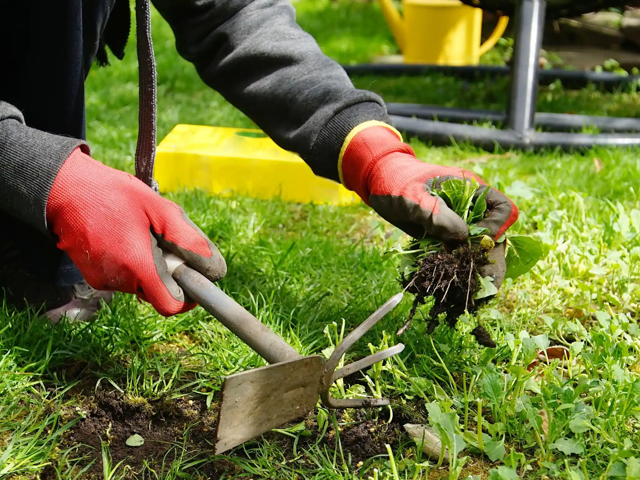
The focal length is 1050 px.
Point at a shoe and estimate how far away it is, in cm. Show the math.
Pixel: (80, 304)
Edge pixels: (48, 319), (113, 291)
Size in pixels = √((113 - 48)² + (319 - 291)²) = 71 px
Physical size ≈ 7.8 cm
Distance = focal length · physical size / size in pixels = 1050 · 7.8 / 71 = 115.4 cm
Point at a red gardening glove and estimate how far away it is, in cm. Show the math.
Pixel: (125, 233)
Edge pixels: (55, 182), (216, 279)
Size in pixels = √((216 - 55)² + (279 - 182)²) = 188 px
Physical size ≈ 17.3 cm
Distance = focal length · physical size / size in pixels = 1050 · 17.3 / 188 = 96.6 cm
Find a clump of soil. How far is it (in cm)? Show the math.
Pixel: (449, 288)
Edge pixels: (447, 324), (450, 250)
Size in pixels = √((450 - 447)² + (324 - 250)²) = 74 px
Physical size ≈ 7.2 cm
Distance = focal length · physical size / size in pixels = 1050 · 7.2 / 74 = 102.2 cm
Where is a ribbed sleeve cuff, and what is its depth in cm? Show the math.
Pixel: (23, 169)
Edge pixels: (9, 213), (35, 129)
Size in pixels = √((35 - 9)² + (213 - 129)²) = 88 px
Physical size ≈ 8.1 cm
Distance = focal length · physical size / size in pixels = 1050 · 8.1 / 88 = 96.6 cm
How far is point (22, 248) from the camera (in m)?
1.179
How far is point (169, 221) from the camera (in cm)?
98.1
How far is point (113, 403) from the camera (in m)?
1.017
